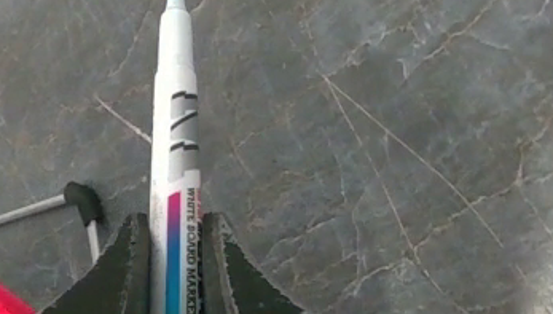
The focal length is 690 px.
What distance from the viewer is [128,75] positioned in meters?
0.294

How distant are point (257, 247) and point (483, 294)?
8.3 centimetres

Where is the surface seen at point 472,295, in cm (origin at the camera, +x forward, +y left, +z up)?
(20.1, -5.4, -3.9)

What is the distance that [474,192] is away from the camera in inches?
7.83

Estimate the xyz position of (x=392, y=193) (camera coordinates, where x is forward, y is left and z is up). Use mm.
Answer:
(215, -34, -11)

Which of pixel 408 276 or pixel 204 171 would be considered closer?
pixel 408 276

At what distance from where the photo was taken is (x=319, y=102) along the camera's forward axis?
230mm

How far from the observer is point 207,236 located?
12.7cm

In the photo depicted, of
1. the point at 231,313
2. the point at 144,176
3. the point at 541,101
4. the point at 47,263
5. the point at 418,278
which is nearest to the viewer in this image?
the point at 231,313

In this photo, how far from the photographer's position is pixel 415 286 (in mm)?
212

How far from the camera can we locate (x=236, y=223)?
25.7 centimetres

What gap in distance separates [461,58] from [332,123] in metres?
0.047

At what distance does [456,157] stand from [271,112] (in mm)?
69

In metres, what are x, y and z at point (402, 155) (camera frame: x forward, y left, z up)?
(0.212, -0.037, 0.001)

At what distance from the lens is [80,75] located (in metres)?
0.317

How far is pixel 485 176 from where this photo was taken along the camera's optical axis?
0.644 feet

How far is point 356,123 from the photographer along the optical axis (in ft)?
0.726

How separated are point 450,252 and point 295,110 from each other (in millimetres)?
69

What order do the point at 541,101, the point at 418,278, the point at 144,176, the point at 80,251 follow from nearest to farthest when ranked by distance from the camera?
1. the point at 541,101
2. the point at 418,278
3. the point at 144,176
4. the point at 80,251

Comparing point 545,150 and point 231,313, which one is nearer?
point 231,313

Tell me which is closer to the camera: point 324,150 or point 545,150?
point 545,150

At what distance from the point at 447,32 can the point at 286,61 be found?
58 mm

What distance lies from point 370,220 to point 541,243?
5.1 cm
